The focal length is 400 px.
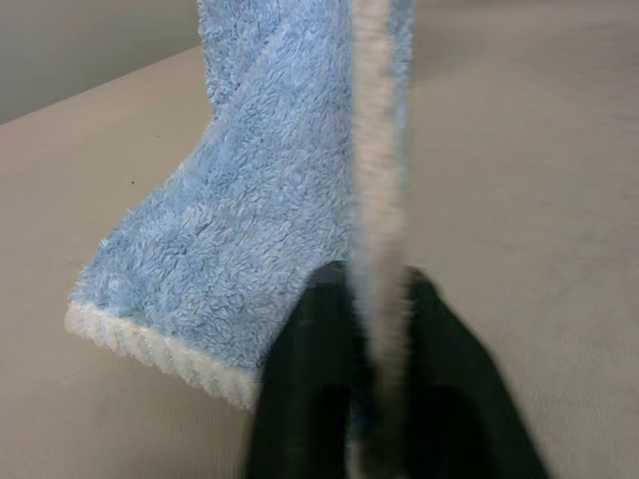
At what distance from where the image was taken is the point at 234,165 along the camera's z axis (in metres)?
0.120

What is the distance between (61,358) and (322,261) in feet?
0.305

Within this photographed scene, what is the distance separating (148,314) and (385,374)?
0.066 m

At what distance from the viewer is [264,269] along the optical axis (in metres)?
0.102

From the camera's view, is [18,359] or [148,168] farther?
[148,168]

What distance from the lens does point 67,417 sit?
11.8 centimetres

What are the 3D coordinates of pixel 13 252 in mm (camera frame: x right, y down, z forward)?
(-165, 6, 210)

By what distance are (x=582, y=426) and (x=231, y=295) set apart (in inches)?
3.51

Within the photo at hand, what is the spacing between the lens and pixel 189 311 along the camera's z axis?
98mm

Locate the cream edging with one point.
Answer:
(378, 249)

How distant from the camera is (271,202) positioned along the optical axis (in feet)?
0.369

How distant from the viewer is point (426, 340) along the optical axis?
6.5cm

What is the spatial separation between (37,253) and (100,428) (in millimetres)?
132

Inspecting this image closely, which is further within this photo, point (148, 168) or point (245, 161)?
point (148, 168)

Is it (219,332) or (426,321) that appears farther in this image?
(219,332)

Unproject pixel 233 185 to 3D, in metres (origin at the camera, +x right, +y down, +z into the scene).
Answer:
(-0.026, -0.017, 0.117)

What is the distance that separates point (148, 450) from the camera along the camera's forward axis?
0.342ft

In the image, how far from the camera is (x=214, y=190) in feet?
0.386
